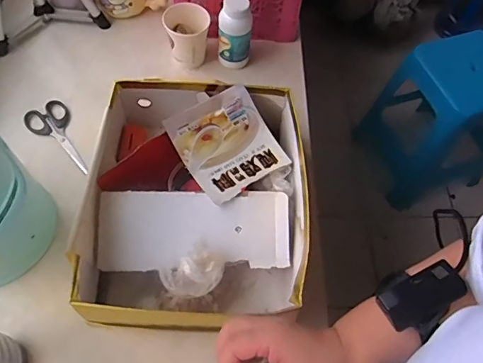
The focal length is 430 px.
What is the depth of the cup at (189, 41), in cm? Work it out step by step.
Opposite edges: (187, 2), (187, 68)
Actual size ≈ 10.7 cm
Size in the image = 68 - 2 = 66 px
Depth = focal length × actual size / size in the image = 430 × 10.7 / 66 = 69.7 cm
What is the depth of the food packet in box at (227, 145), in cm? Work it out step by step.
Opposite edges: (199, 103), (247, 185)
Actual size ≈ 12.4 cm
Size in the image = √((247 - 199)² + (185 - 103)²) = 95 px
Depth = focal length × actual size / size in the image = 430 × 12.4 / 95 = 56.1 cm
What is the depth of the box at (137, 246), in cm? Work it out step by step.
Opposite edges: (187, 81), (187, 327)
Actual size ≈ 31.8 cm
Size in the image = 327 - 81 = 246 px
Depth = focal length × actual size / size in the image = 430 × 31.8 / 246 = 55.6 cm
